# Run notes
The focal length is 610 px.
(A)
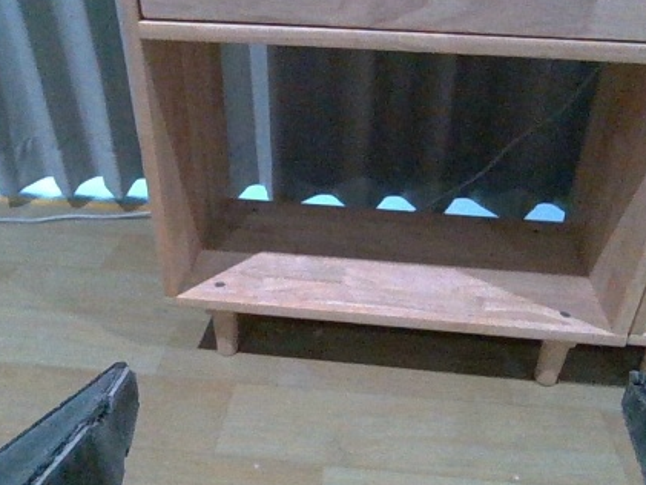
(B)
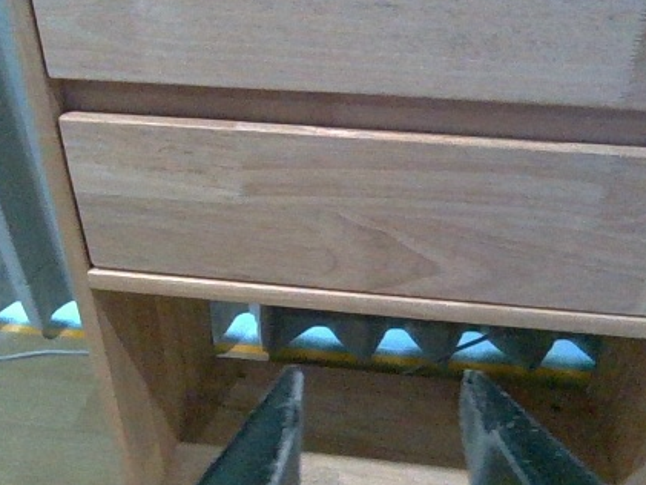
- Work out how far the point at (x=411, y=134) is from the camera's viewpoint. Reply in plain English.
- Maybe 16.2 inches.
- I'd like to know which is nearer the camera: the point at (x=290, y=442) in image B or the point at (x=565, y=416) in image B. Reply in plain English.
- It looks like the point at (x=290, y=442) in image B is nearer.
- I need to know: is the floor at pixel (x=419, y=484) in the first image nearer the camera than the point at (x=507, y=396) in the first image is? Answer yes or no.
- yes
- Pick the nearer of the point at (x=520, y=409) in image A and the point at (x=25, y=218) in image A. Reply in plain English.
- It looks like the point at (x=520, y=409) in image A is nearer.
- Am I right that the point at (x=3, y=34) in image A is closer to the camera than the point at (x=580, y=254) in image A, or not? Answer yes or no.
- no
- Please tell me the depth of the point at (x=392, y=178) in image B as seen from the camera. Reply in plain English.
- 16.6 inches or so.
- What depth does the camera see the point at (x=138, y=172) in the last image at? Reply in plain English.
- Its depth is about 17.7 inches.
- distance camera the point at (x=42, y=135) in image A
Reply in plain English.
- Roughly 44.9 inches from the viewpoint.
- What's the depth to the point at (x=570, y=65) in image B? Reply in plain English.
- Maybe 14.5 inches.
